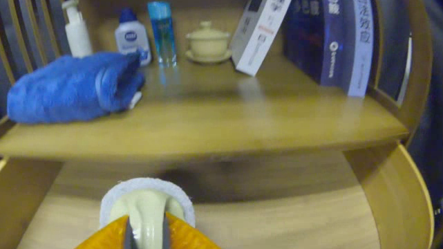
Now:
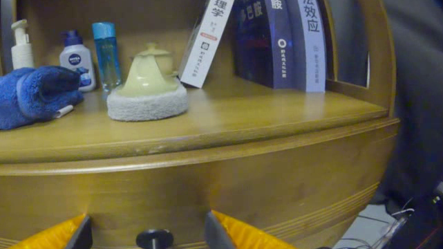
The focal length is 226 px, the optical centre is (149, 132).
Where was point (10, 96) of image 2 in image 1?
[91, 96]
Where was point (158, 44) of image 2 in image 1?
[212, 23]
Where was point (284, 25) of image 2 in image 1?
[338, 30]
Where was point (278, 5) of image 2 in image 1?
[335, 10]
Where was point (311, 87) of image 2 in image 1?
[353, 91]
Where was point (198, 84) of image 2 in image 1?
[252, 73]
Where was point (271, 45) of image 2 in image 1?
[323, 46]
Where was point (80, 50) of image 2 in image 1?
[135, 27]
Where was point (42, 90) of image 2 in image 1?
[118, 87]
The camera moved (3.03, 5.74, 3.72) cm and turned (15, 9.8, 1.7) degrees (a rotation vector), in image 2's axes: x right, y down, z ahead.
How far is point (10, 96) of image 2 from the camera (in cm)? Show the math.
In image 1: (91, 96)
Lens distortion: too large to triangulate
Depth ≈ 18.5 cm
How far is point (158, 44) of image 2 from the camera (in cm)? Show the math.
In image 1: (212, 23)
Lens distortion: too large to triangulate
Depth ≈ 43.5 cm
